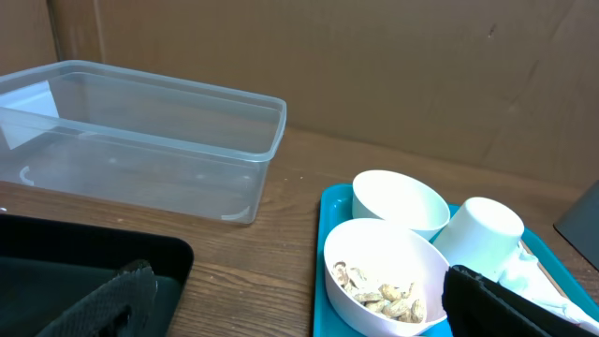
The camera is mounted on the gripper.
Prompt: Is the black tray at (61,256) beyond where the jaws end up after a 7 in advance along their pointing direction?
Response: nope

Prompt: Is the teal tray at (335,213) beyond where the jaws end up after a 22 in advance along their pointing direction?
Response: nope

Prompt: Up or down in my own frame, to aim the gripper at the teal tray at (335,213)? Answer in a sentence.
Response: In the gripper's own frame, the vertical direction toward the teal tray at (335,213) is down.

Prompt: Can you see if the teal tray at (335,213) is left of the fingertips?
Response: nope

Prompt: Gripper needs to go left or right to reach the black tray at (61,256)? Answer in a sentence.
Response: Relative to the end effector, the black tray at (61,256) falls on the left.

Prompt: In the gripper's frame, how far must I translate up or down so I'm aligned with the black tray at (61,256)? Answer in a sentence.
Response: The up/down move of the end effector in its own frame that lines it up with the black tray at (61,256) is 4.3 in down.

